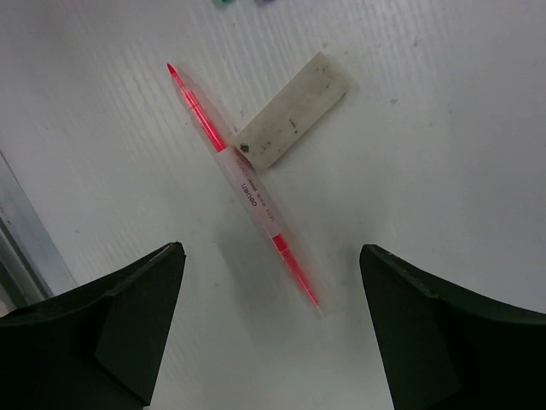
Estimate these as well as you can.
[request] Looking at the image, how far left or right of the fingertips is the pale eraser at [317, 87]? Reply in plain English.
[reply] 2.0 cm right to line up with the pale eraser.
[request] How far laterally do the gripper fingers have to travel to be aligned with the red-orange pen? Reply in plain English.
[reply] Roughly 0.9 cm left for the red-orange pen.
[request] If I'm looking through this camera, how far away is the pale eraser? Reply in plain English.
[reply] It's 14.1 cm away.
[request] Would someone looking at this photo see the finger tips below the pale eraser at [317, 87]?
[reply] Yes.
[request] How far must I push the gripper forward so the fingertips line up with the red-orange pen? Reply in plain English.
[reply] 3.1 cm in the pointing direction.
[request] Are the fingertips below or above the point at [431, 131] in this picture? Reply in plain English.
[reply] In the picture, the fingertips are below the point at [431, 131].
